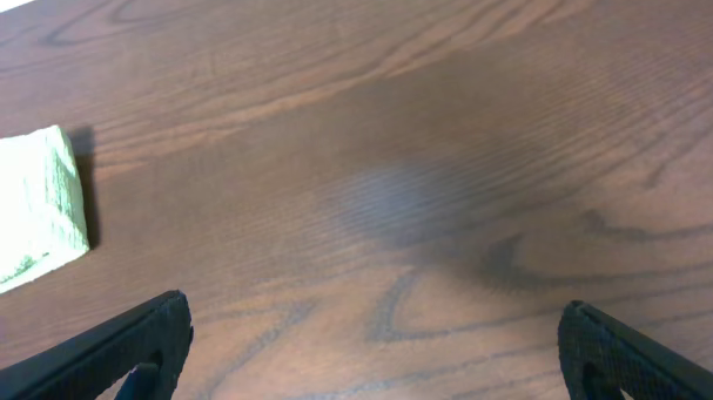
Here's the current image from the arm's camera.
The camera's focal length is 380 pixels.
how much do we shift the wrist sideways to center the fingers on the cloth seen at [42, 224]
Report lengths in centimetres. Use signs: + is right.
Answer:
-27.9
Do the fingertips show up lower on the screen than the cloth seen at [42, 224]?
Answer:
yes
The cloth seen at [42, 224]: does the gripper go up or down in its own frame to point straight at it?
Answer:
down
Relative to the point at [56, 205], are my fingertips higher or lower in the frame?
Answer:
lower
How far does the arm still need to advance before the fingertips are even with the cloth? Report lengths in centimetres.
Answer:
20.3
